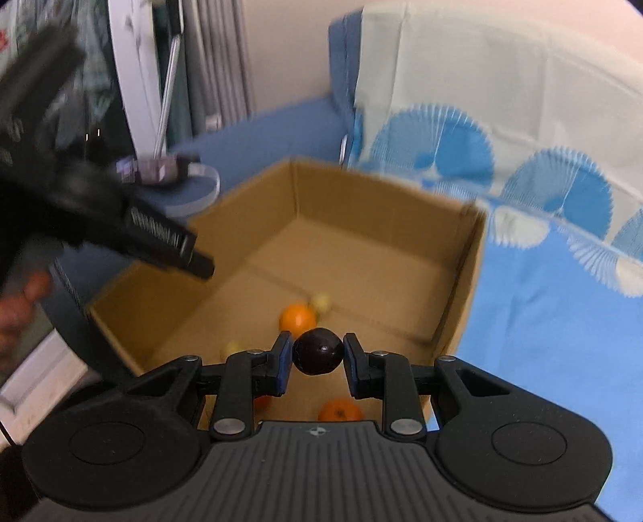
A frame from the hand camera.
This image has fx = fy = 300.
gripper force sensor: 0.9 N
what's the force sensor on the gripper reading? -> the gripper force sensor reads 0.9 N.
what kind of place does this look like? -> indoors, by a blue padded seat
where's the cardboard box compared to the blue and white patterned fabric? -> the cardboard box is next to the blue and white fabric, on its left.
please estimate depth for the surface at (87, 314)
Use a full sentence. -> The depth of the surface at (87, 314) is 228 mm.
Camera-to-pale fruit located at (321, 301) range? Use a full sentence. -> The camera sees the pale fruit located at (321, 301) at a depth of 332 mm.
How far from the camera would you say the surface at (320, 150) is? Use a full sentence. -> In this image, the depth of the surface at (320, 150) is roughly 539 mm.
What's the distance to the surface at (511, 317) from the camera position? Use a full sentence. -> The surface at (511, 317) appears at a camera distance of 348 mm.
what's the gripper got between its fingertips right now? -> it's holding a dark, shiny round thing that looks like a small fruit.
